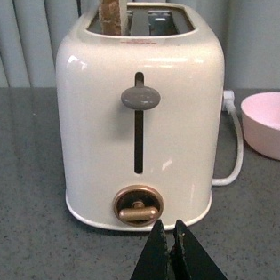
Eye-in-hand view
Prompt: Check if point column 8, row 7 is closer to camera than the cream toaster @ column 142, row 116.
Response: No.

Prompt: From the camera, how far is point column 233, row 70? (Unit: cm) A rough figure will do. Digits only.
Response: 63

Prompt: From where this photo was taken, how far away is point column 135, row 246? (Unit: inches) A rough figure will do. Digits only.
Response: 12

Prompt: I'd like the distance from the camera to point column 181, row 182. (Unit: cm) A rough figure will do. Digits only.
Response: 27

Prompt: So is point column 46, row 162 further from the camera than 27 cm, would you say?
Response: Yes.

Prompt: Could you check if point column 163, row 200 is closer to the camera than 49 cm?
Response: Yes.

